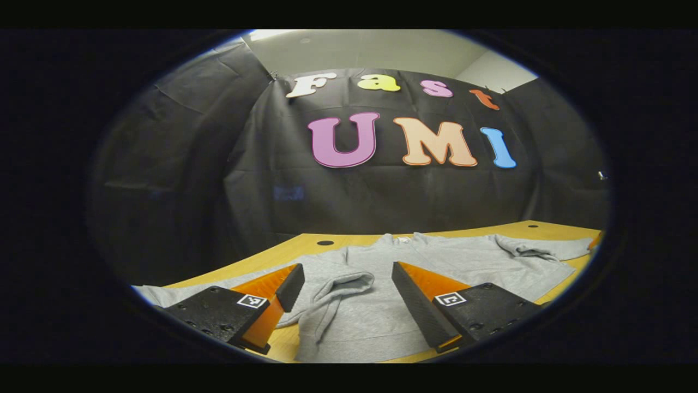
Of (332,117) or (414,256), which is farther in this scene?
(332,117)

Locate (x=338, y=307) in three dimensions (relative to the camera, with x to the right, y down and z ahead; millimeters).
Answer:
(-13, 147, 175)

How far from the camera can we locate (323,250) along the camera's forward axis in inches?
18.01

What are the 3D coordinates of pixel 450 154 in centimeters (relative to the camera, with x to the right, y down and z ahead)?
(41.1, -21.0, 60.1)

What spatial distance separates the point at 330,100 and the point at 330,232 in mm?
655

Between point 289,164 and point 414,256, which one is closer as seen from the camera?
point 414,256

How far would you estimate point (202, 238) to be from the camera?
51.2 centimetres

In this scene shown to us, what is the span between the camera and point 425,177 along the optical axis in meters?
0.63

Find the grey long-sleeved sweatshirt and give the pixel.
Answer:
(436, 262)

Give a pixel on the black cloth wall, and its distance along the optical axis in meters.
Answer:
(381, 196), 0.649 meters

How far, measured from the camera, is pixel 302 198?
26.48 inches

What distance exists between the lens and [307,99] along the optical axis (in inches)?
26.51

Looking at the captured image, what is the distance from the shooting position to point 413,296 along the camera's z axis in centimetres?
8.3

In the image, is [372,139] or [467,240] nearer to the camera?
[467,240]

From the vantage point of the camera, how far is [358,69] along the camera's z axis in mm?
668

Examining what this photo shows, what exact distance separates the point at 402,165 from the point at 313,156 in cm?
34.9

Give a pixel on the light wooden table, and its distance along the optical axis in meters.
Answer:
(305,243), 0.541 meters

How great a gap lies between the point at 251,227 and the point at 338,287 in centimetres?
61.3

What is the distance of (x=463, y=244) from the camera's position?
1.272 feet

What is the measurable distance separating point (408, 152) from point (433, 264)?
486mm
